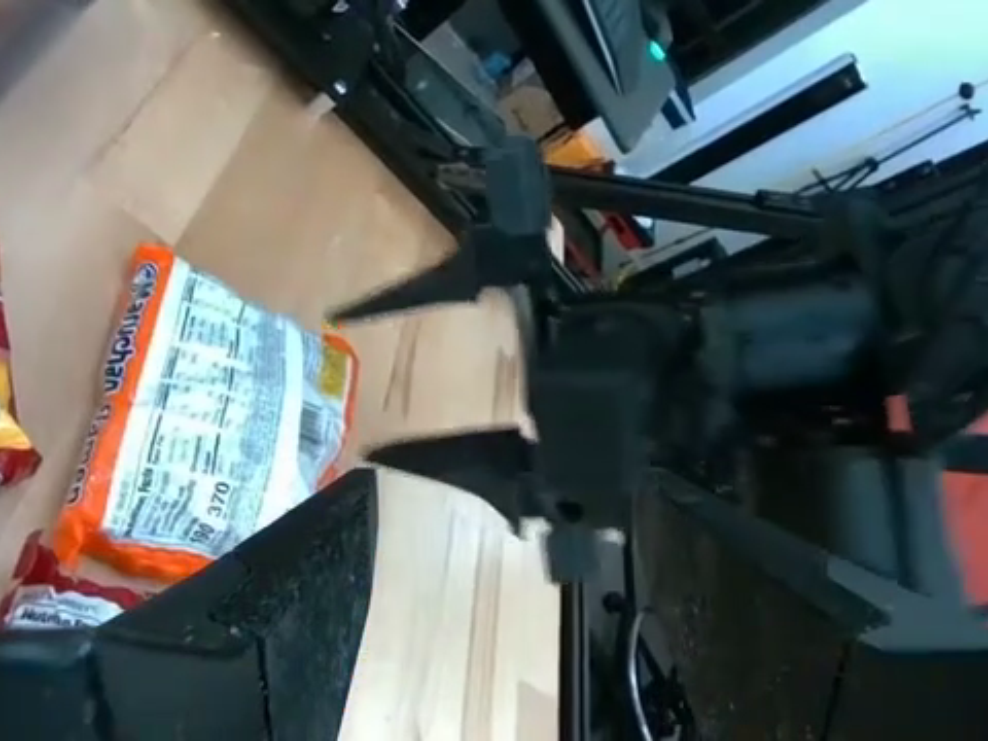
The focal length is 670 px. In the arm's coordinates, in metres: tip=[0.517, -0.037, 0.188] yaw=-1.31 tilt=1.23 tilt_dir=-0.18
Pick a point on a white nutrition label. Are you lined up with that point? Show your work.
White nutrition label: at (210, 480)
Going straight down, the gripper lands at: (10, 681)
Gap right in the picture ≈ 0.030 m
Gap up in the picture ≈ 0.070 m
Picture right, in the arm's axes = (cos(yaw), sin(yaw)) = (cos(-1.31), sin(-1.31)) = (0.258, -0.966)
Picture up, in the arm's axes = (-sin(yaw), cos(yaw)) = (0.966, 0.258)
Move = gap right * picture right + gap up * picture up = 0.030 * (0.258, -0.966) + 0.070 * (0.966, 0.258) = (0.075, -0.011) m
Target = tip + move = (0.517, -0.037) + (0.075, -0.011) = (0.592, -0.048) m
Length of the move = sqrt(0.075^2 + (-0.011)^2) = 0.076 m
Lined up (within 0.02 m)? 0.076 >= 0.02, so no
